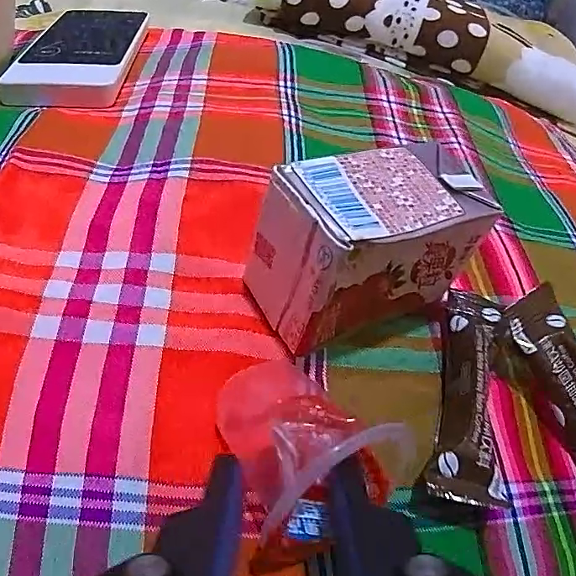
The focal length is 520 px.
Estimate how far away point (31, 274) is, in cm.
15.9
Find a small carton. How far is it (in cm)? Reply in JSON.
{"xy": [363, 237], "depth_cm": 13.0}
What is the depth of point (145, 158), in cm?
21.2
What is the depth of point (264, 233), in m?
0.152
